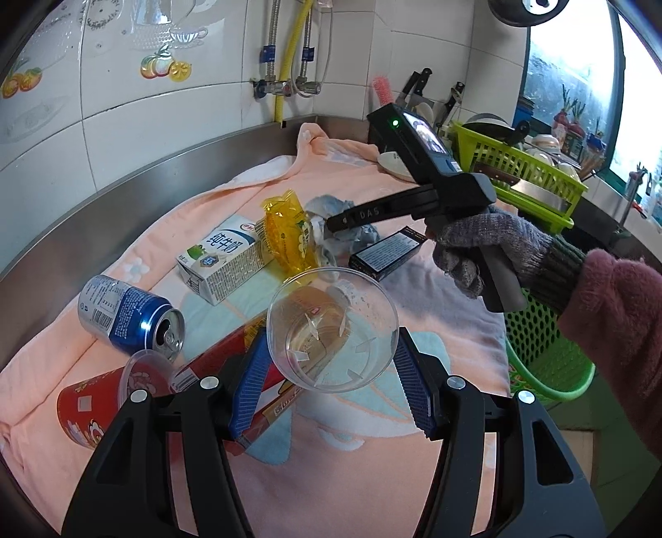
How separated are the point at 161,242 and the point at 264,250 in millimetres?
157

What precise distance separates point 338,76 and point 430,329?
2.320 ft

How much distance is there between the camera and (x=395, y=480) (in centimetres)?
14.1

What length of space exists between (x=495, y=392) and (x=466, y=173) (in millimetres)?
211

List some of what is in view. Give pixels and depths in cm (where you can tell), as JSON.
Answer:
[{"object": "green mesh basket", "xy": [546, 356]}, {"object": "milk carton", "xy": [226, 259], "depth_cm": 25.3}, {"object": "green dish rack", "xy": [517, 170], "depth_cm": 48.5}, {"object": "clear plastic cup", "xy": [333, 327]}, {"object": "peach towel", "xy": [372, 476], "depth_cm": 14.5}, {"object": "blue can", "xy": [124, 315], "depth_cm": 16.1}]

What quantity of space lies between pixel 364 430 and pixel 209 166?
45.4cm

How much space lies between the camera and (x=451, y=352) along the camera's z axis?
238 millimetres

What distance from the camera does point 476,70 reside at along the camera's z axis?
1.857 feet

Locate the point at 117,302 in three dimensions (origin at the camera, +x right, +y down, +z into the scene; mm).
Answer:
(-191, 31, 166)

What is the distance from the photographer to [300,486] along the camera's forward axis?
13.5 cm

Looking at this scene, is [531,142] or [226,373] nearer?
[226,373]

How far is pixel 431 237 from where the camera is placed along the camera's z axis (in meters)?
0.231

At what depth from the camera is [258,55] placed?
1.260ft

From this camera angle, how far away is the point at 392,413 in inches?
7.45

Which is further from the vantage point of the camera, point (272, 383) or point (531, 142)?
point (531, 142)

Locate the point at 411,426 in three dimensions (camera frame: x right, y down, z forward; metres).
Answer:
(0.067, 0.135, 0.179)

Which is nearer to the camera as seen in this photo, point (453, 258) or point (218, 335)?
point (453, 258)

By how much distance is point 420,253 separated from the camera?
36.1 centimetres
